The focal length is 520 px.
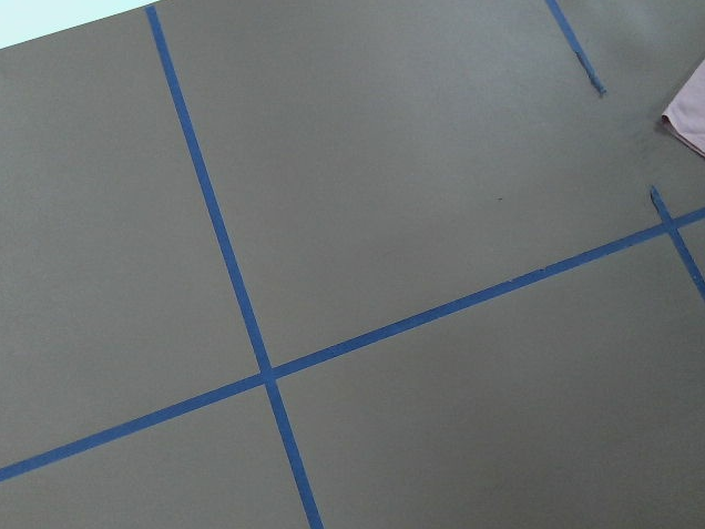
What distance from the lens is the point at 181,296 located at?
0.464 metres

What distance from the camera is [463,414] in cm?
44.5

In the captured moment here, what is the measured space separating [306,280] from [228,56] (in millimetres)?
246

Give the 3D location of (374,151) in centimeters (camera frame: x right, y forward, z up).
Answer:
(2.1, 50.3, 11.0)

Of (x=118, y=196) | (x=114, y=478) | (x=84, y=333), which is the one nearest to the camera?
(x=114, y=478)

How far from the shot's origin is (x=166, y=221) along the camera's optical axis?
48.1cm

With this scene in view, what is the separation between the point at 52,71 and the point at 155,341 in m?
0.297

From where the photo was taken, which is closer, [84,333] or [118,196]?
[84,333]

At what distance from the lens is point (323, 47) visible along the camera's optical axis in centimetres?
52.9

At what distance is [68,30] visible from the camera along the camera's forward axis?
1.729 ft

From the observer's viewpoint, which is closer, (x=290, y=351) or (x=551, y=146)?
(x=290, y=351)

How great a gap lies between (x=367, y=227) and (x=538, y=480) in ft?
0.866

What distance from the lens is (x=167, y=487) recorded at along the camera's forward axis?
0.426 metres

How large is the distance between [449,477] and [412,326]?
13.0 centimetres

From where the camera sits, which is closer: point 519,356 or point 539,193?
point 519,356

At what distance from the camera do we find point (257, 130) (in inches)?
19.89

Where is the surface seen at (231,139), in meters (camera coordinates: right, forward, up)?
(-0.118, 0.502, 0.122)

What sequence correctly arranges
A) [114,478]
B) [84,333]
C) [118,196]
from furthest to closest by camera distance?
1. [118,196]
2. [84,333]
3. [114,478]

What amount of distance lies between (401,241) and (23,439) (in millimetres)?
368

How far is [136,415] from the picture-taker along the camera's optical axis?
0.439 m

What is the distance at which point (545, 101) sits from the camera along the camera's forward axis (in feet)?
1.706

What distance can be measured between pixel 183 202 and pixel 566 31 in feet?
1.409

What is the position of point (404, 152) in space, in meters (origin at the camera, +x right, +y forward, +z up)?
(0.050, 0.503, 0.109)
